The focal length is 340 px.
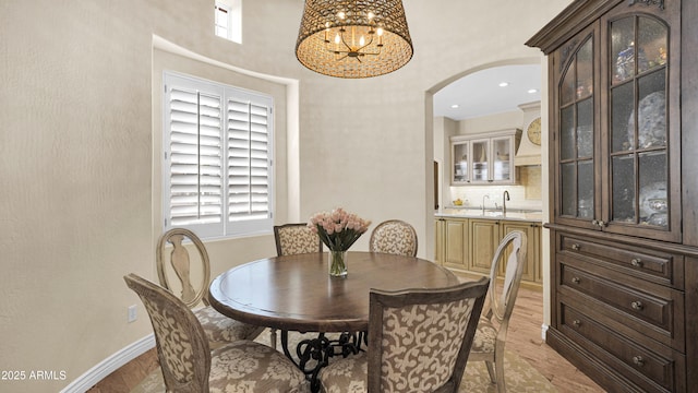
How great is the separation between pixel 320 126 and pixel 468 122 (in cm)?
397

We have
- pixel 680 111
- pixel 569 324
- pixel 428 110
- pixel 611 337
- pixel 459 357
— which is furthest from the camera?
pixel 428 110

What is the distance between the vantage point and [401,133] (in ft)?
12.8

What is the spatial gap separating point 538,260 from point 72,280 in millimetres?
4780

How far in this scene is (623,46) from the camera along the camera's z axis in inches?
82.2

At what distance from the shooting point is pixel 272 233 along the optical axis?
12.6 feet

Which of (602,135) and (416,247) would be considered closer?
(602,135)

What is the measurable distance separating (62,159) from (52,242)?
1.63ft

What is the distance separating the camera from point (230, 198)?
3.49 meters

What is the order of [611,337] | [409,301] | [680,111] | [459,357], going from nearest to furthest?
1. [409,301]
2. [459,357]
3. [680,111]
4. [611,337]

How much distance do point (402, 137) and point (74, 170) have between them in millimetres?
2981

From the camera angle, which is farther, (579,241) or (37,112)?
(579,241)

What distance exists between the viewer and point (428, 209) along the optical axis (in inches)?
150

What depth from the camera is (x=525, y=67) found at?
4172mm

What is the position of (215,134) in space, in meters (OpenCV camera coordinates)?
(-1.32, -0.61, 3.35)

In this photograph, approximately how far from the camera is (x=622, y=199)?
82.6 inches

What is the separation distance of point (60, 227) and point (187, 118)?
1464mm

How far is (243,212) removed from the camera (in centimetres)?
360

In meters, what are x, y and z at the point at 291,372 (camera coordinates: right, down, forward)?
(-0.25, 0.77, 1.49)

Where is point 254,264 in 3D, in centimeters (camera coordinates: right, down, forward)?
(-64, 47, 232)

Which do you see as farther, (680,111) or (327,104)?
(327,104)

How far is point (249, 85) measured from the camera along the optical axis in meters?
3.64

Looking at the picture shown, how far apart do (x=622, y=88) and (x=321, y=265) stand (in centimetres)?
221
